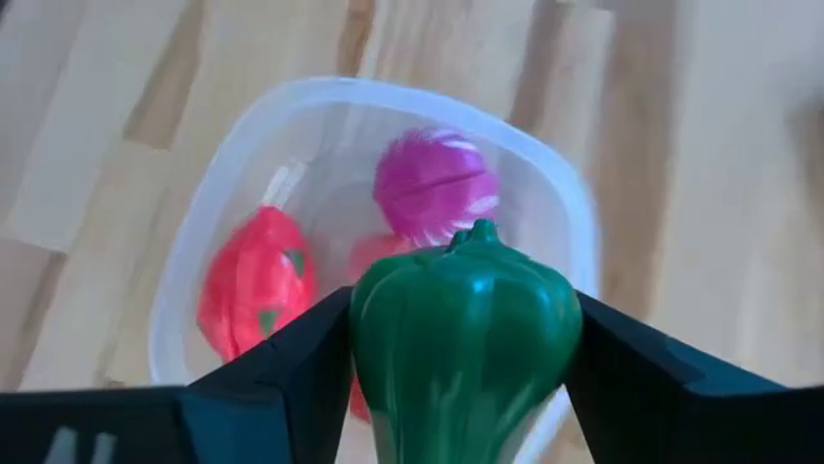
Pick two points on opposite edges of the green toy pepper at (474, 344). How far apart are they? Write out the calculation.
Physical span ≈ 4.5 cm
Edge pixels: (359, 374), (580, 317)
Span in pixels = √((580 - 359)² + (374 - 317)²) = 228 px
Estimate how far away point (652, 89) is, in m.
0.238
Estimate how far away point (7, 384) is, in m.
0.225
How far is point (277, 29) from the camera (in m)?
0.256
